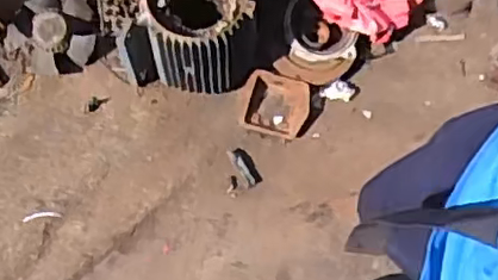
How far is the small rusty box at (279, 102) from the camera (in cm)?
138.1
